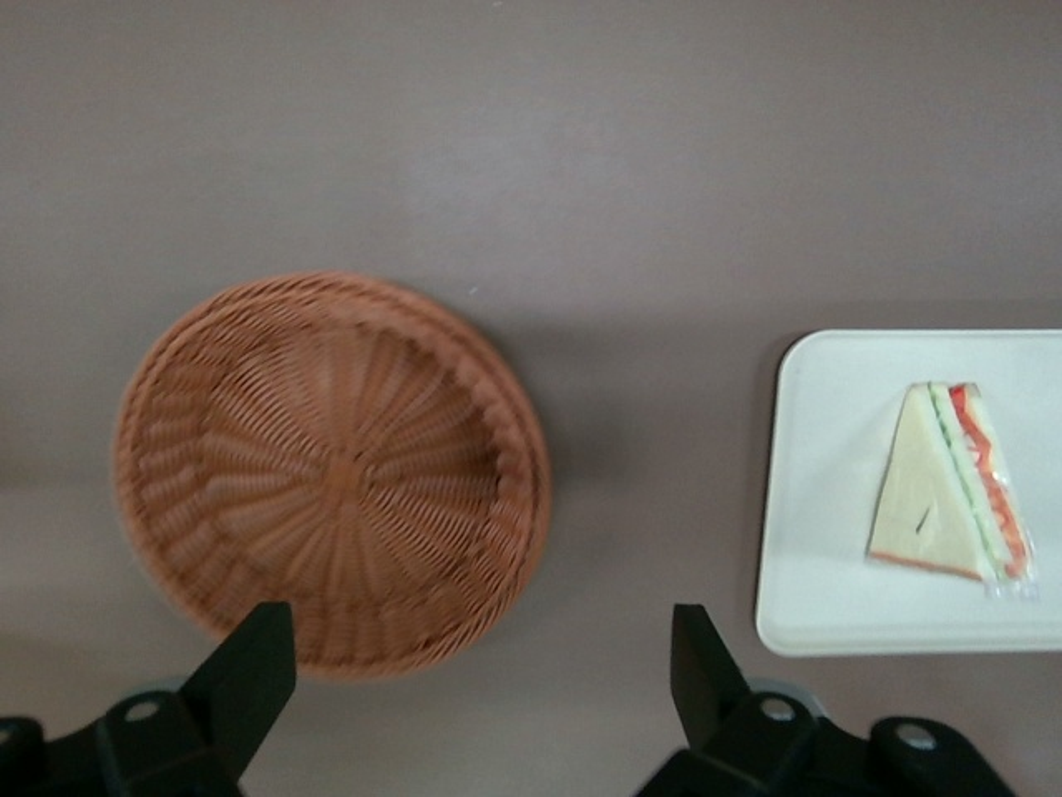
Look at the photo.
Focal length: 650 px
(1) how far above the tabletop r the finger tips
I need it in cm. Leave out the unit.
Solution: 31.9
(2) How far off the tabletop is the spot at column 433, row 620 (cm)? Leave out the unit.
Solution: 3.7
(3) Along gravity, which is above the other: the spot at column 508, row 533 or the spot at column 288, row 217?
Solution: spot at column 508, row 533
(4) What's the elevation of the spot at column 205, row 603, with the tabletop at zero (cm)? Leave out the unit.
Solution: 4.9
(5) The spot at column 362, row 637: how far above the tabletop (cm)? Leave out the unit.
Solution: 3.5
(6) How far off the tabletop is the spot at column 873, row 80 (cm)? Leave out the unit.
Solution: 0.0
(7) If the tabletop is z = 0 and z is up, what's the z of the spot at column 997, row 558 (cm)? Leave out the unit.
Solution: 5.0
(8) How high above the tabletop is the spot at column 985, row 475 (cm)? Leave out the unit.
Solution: 2.9
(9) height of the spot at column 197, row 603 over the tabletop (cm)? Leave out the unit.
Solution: 5.3
